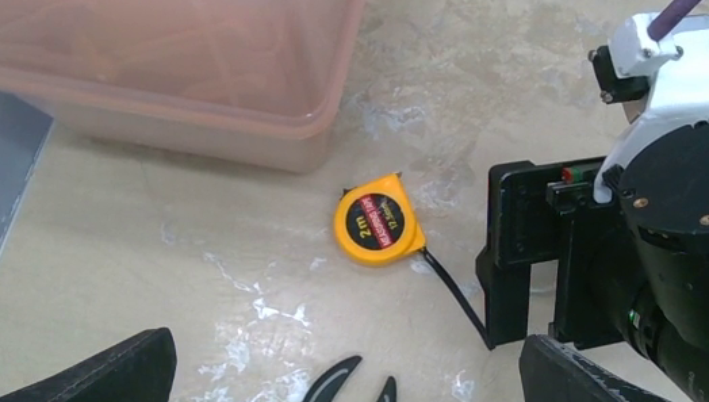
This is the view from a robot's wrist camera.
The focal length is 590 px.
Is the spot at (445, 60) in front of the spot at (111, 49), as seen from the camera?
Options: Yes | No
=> No
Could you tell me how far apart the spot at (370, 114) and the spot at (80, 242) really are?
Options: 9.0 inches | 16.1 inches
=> 9.0 inches
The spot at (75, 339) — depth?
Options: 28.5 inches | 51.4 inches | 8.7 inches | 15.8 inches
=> 15.8 inches
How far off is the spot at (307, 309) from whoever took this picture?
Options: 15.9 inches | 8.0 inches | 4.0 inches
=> 15.9 inches
